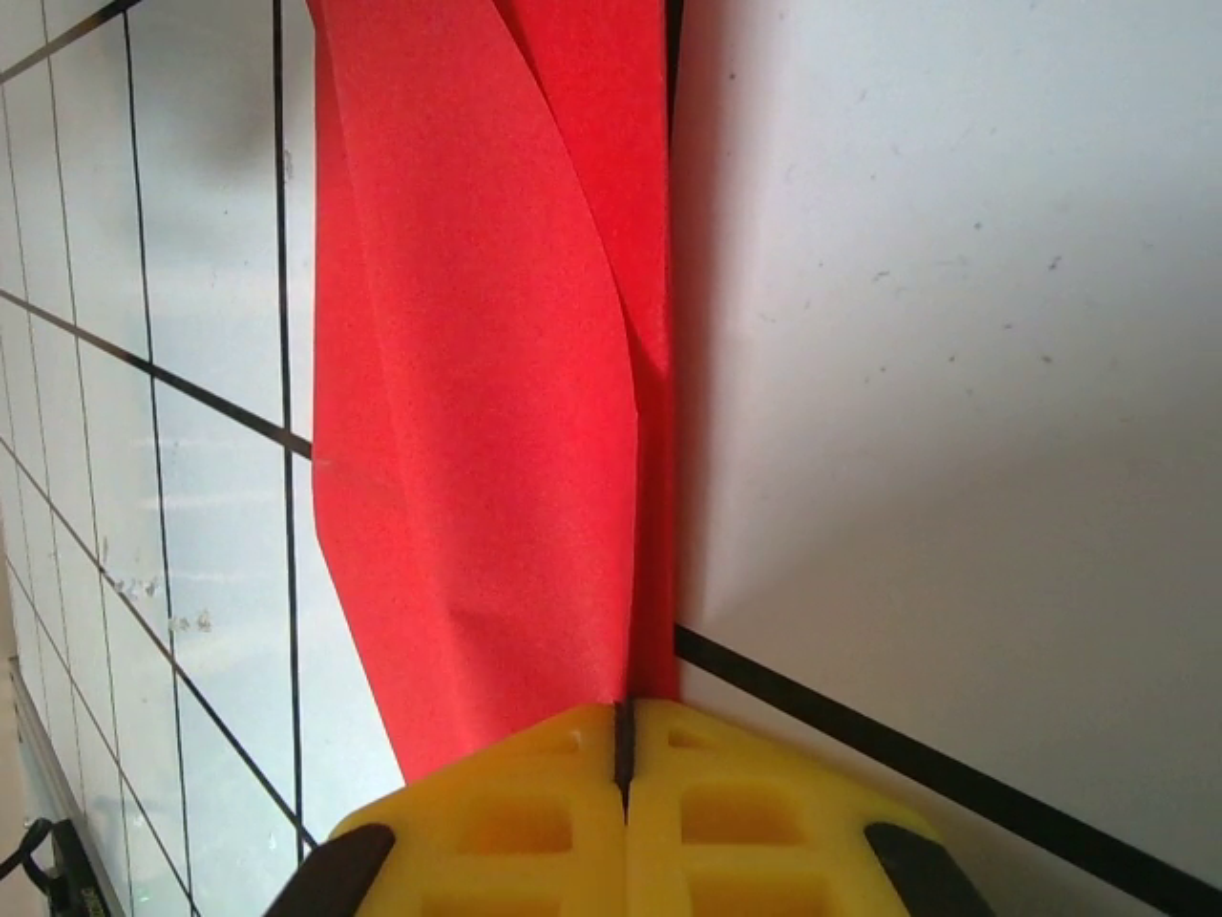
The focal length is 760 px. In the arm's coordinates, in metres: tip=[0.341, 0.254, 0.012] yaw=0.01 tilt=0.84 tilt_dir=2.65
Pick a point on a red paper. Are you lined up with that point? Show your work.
Red paper: pixel (493, 501)
Spot straight below the gripper: (645, 736)
Gap right in the picture: about -0.020 m
Gap up in the picture: about 0.029 m
Picture right, in the arm's axes = (cos(yaw), sin(yaw)) = (cos(0.01), sin(0.01)) = (1.000, 0.010)
Picture up, in the arm's axes = (-sin(yaw), cos(yaw)) = (-0.010, 1.000)
Move = gap right * picture right + gap up * picture up = -0.020 * (1.000, 0.010) + 0.029 * (-0.010, 1.000) = (-0.020, 0.029) m
Target = tip + move = (0.341, 0.254) + (-0.020, 0.029) = (0.321, 0.283) m
Length of the move = sqrt((-0.020)^2 + 0.029^2) = 0.035 m
Lined up (within 0.02 m)? 0.035 >= 0.02, so no
